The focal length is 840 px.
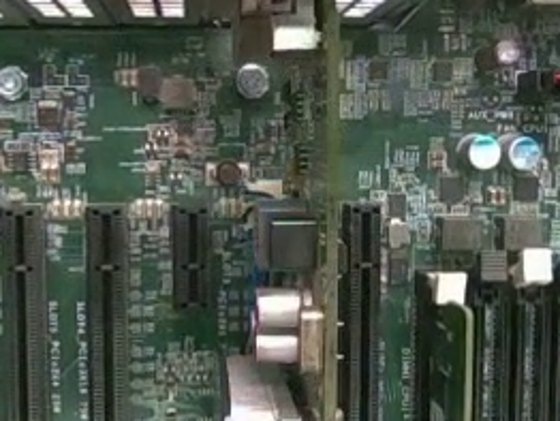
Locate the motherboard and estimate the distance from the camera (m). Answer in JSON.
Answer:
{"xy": [150, 131], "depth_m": 0.204}

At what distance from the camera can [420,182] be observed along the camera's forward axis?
212mm

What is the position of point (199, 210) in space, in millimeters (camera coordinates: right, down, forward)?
(-19, 0, 198)

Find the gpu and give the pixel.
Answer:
(330, 323)

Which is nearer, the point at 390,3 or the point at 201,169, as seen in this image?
the point at 390,3

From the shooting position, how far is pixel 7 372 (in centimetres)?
20.3

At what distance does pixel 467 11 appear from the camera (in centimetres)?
21.0

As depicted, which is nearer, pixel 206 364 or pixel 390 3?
pixel 390 3

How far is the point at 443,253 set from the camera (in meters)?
0.213

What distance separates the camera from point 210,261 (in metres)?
0.206

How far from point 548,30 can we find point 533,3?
0.015 m

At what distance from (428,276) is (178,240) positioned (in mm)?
60

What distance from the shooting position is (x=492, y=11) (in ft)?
0.689

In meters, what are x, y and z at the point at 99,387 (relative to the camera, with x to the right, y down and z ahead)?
(-0.045, 0.044, 0.205)

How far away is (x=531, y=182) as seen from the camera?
0.214 metres

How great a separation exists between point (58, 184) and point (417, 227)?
0.293ft

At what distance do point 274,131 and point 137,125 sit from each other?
3.4 cm

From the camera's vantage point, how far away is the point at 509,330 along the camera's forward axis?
214mm
